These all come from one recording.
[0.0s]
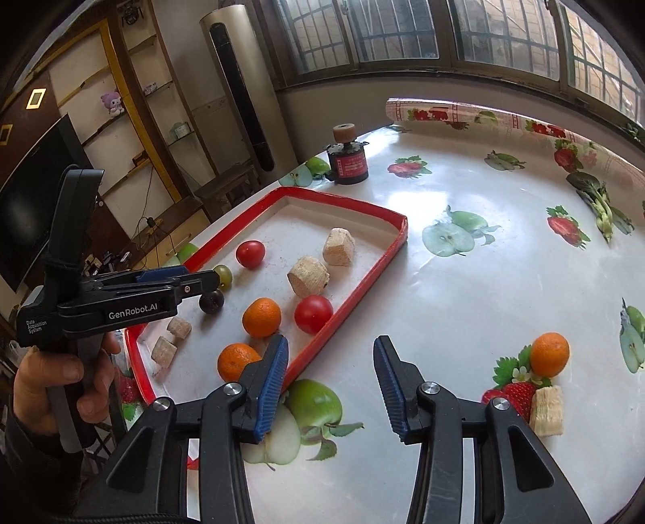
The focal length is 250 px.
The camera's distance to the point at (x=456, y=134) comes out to 0.416 m.
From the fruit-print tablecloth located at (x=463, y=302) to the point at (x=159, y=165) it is 2.091 m.
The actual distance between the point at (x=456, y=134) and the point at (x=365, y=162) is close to 0.262 m.
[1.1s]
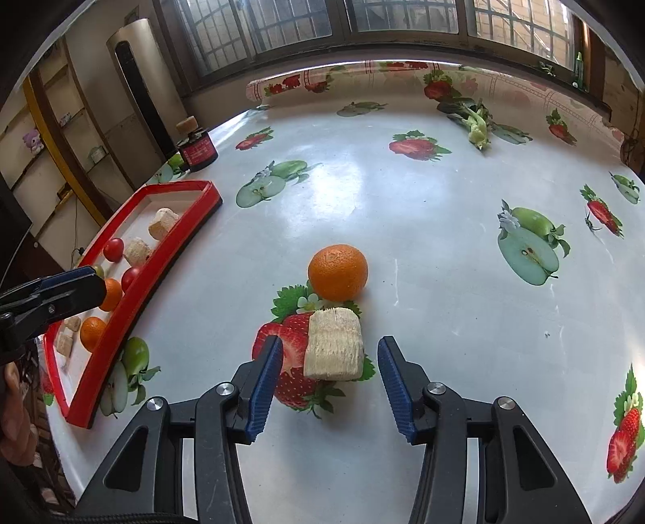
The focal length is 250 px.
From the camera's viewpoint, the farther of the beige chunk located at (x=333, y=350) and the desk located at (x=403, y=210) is the desk.
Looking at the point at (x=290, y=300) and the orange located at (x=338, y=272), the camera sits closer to the orange located at (x=338, y=272).
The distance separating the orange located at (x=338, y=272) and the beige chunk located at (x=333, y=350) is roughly 0.044 m.
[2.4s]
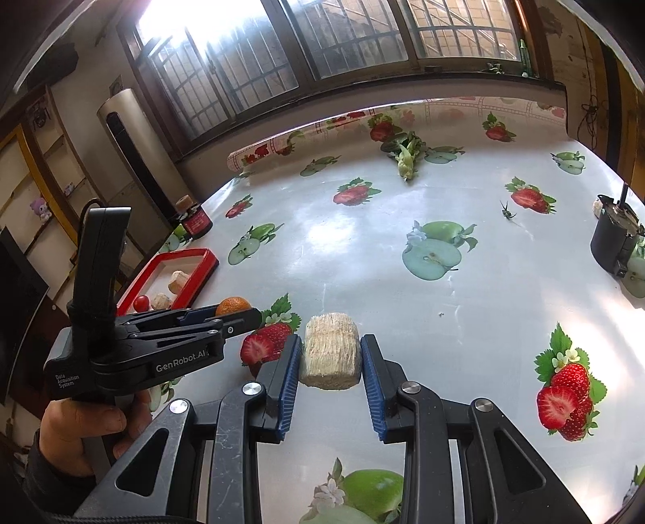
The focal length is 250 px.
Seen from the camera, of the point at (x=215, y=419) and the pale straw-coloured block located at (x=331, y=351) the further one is the pale straw-coloured block located at (x=331, y=351).
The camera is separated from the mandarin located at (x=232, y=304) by 0.204 m.
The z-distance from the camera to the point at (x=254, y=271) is 0.315 m.
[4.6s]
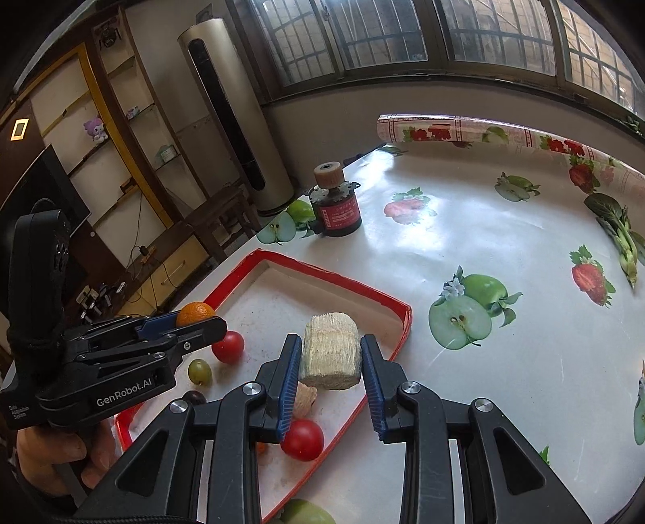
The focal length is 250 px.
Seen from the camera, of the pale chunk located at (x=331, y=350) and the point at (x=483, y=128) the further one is the point at (x=483, y=128).
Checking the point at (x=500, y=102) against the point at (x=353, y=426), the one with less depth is the point at (x=353, y=426).
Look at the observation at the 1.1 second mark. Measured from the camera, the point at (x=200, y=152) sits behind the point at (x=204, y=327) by 0.161 m.
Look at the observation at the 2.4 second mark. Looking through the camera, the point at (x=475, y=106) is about 0.369 m away.
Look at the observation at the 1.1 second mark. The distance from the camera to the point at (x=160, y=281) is 0.200 m.
